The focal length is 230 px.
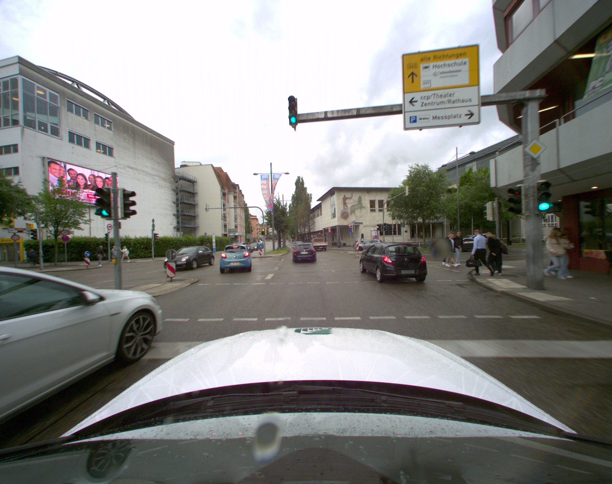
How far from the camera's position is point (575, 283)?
22.5ft

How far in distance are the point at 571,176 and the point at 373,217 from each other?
3350cm

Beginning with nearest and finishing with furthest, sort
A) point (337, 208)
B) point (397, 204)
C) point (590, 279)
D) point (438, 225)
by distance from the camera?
point (590, 279) → point (397, 204) → point (337, 208) → point (438, 225)

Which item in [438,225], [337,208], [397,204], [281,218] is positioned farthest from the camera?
[438,225]

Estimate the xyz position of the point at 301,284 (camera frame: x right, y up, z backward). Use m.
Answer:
(-0.31, -1.58, -8.29)

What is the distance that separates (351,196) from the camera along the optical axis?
39.0 meters

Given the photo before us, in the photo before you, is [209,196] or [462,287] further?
[209,196]

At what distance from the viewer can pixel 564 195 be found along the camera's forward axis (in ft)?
31.2

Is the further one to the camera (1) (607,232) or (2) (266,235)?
(2) (266,235)

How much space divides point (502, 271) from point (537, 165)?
4.27m

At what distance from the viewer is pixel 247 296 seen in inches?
269

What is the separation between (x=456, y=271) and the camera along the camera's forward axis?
10621mm

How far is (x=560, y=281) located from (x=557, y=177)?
3.20m

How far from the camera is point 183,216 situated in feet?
182

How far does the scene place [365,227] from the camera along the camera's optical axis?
130 ft

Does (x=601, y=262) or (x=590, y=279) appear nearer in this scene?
(x=590, y=279)

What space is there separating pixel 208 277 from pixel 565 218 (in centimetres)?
1560

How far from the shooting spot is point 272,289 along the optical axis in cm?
759

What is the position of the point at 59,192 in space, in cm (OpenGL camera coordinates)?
(-2458, 464, -2242)

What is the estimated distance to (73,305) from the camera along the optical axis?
234 centimetres

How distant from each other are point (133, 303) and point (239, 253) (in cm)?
914

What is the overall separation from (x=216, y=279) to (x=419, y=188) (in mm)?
21501

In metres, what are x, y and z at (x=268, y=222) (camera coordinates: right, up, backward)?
(-5.98, 2.56, -32.77)
